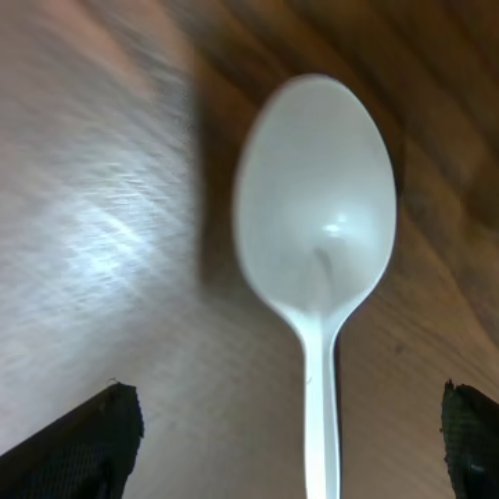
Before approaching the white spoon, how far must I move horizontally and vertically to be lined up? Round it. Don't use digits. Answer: right one centimetre / up four centimetres
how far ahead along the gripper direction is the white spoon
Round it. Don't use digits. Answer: four centimetres
